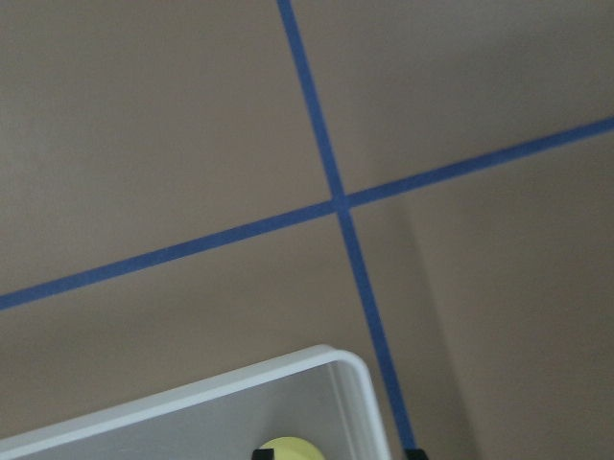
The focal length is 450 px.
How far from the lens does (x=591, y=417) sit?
0.307m

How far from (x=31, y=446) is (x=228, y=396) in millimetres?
120

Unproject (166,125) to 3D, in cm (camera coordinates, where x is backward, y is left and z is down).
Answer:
(-32.3, 10.2, -7.8)

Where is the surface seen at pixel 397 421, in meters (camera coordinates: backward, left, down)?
(-0.305, -0.062, 0.129)

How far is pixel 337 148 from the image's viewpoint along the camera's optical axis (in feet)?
1.061

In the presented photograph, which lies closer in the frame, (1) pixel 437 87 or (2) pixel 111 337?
(2) pixel 111 337

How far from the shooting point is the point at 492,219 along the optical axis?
320 millimetres

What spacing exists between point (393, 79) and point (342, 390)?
226 millimetres

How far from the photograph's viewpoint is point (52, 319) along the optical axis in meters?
0.309

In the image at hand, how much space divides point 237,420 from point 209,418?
0.019 m

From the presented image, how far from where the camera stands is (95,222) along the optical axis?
31.6cm

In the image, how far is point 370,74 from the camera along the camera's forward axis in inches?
12.95

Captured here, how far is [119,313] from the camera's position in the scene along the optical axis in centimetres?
31.0

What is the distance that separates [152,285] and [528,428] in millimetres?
278

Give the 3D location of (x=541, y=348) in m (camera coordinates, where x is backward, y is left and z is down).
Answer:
(-0.311, -0.163, 0.081)

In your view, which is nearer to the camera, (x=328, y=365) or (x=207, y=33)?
(x=328, y=365)

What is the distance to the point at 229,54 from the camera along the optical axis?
32.9 cm

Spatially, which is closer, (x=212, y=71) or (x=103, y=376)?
(x=103, y=376)

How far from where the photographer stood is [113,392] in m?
0.305

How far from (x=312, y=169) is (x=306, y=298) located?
0.093 metres

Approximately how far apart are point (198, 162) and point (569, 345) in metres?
0.292
